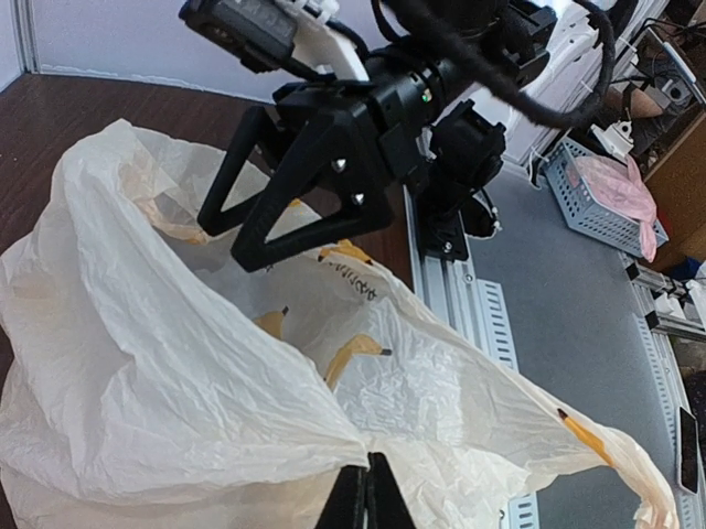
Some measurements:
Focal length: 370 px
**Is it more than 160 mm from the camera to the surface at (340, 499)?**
No

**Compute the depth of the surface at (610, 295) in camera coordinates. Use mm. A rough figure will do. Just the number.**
545

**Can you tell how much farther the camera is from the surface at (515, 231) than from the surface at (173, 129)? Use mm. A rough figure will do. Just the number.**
112

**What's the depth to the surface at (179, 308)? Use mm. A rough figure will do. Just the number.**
128

